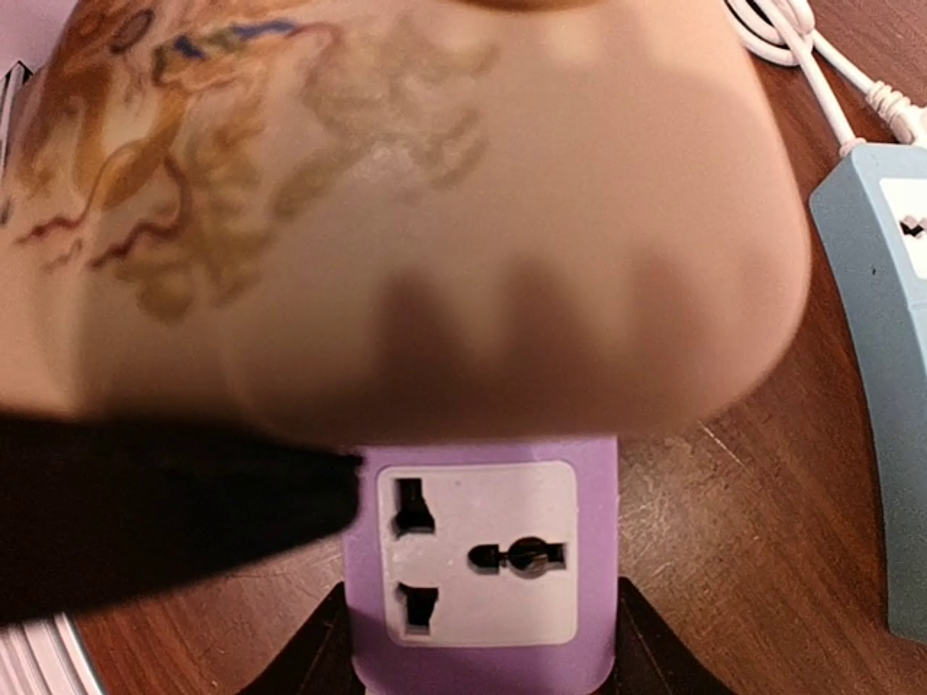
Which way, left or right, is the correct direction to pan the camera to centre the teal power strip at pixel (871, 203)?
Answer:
right
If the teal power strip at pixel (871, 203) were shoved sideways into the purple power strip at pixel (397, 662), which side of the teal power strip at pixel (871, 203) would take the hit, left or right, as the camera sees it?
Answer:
left
